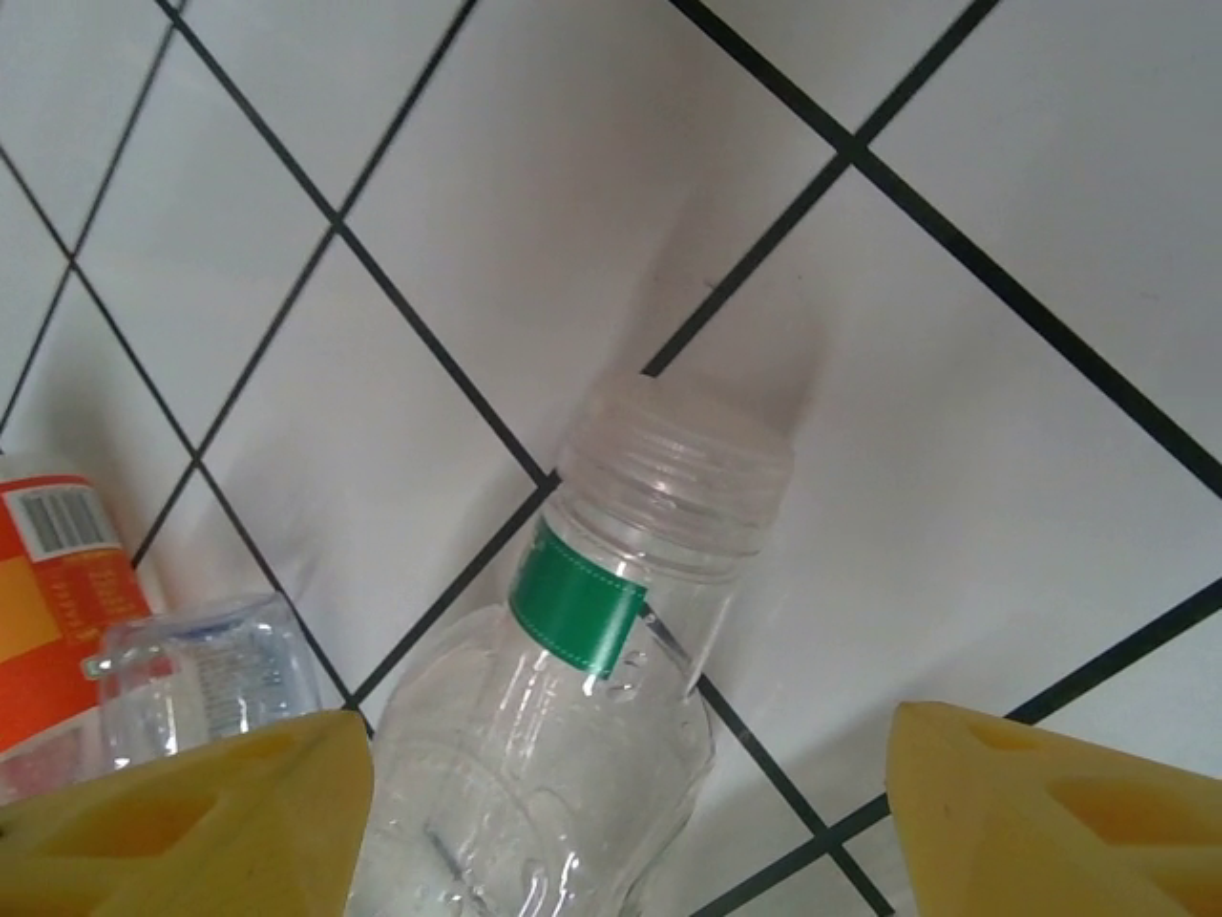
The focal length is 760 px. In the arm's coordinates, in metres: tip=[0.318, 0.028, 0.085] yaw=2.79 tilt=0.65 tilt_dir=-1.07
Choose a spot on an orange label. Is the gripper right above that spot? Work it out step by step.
Orange label: at (69, 583)
Going straight down, the gripper lands at: (802, 611)
Gap right in the image ≈ -0.218 m
Gap up in the image ≈ -0.007 m (as if seen from straight overhead; perspective puts the point's pixel above the landing spot)
Image right, in the arm's axes = (cos(yaw), sin(yaw)) = (cos(2.79), sin(2.79)) = (-0.939, 0.344)
Image up, in the arm's axes = (-sin(yaw), cos(yaw)) = (-0.344, -0.939)
Move = gap right * image right + gap up * image up = -0.218 * (-0.939, 0.344) + (-0.007) * (-0.344, -0.939) = (0.207, -0.068) m
Goal = tip + move = (0.318, 0.028) + (0.207, -0.068) = (0.525, -0.040) m
Length of the move = sqrt(0.207^2 + (-0.068)^2) = 0.218 m
Lined up (within 0.02 m)? 0.218 >= 0.02, so no
